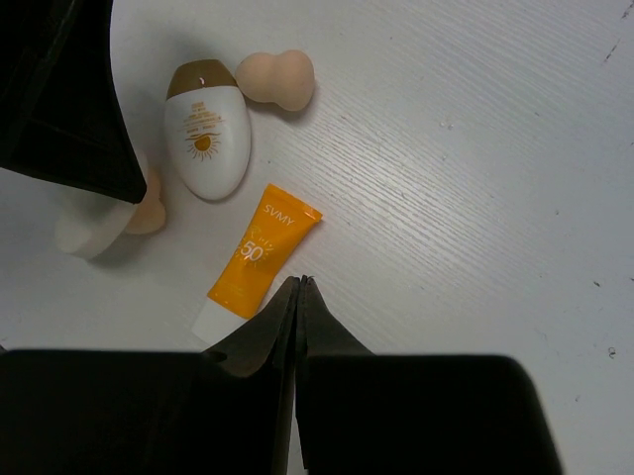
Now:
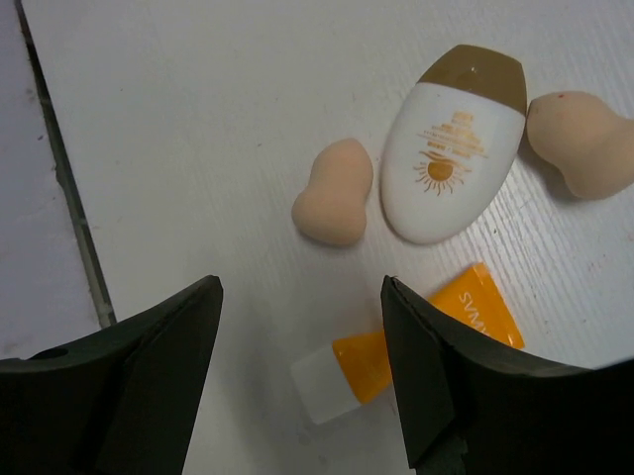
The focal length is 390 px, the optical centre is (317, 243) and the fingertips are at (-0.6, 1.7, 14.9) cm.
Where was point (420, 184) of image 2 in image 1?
[196, 158]
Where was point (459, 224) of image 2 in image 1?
[240, 169]
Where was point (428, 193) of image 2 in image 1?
[204, 161]
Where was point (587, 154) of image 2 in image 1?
[271, 83]
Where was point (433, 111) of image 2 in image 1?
[180, 112]
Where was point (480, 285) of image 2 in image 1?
[275, 196]
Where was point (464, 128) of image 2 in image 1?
[202, 111]
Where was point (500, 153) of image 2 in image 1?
[234, 114]
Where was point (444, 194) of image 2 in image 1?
[214, 156]
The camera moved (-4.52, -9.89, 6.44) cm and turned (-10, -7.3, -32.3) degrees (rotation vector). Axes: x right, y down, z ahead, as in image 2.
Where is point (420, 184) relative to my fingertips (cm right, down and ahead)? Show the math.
In image 1: (196, 158)
Lens distortion: small
With the camera's turn undone = (196, 158) rotated by (10, 7.3, 32.3) degrees = (325, 48)
Shift in y = 48 - 184 = -136 px
Pixels from centre = 48 - 243 = -195 px
Depth = (focal length * move down - pixels from centre * move ahead) / shift = (390 * (-9.89) - (-195) * 6.44) / (-136) = (-3857.1 - (-1255.8)) / (-136) = -2601.3 / (-136) = 19.1 cm
Right of the camera = (x - centre x) * depth / focal length = (420 - 317) * 19.1 / 390 = 5.0 cm
Down from the camera = (y - centre y) * depth / focal length = (184 - 243) * 19.1 / 390 = -2.9 cm
From the fingertips = (right, down, depth) - fingertips = (5.0, -2.9, 19.1) - (-0.6, 1.7, 14.9) = (5.6, -4.6, 4.2) cm
Between the fingers? no
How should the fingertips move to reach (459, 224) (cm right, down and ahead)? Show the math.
In image 1: (240, 169)
Lens distortion: small
With the camera's turn undone = (240, 169) rotated by (10, 7.3, 32.3) degrees = (358, 82)
Shift in y = 82 - 224 = -142 px
Pixels from centre = 82 - 243 = -161 px
Depth = (focal length * move down - pixels from centre * move ahead) / shift = (390 * (-9.89) - (-161) * 6.44) / (-142) = (-3857.1 - (-1036.84)) / (-142) = -2820.26 / (-142) = 19.9 cm
Right of the camera = (x - centre x) * depth / focal length = (459 - 317) * 19.9 / 390 = 7.2 cm
Down from the camera = (y - centre y) * depth / focal length = (224 - 243) * 19.9 / 390 = -1.0 cm
From the fingertips = (right, down, depth) - fingertips = (7.2, -1.0, 19.9) - (-0.6, 1.7, 14.9) = (7.8, -2.7, 5.0) cm
Between the fingers? no
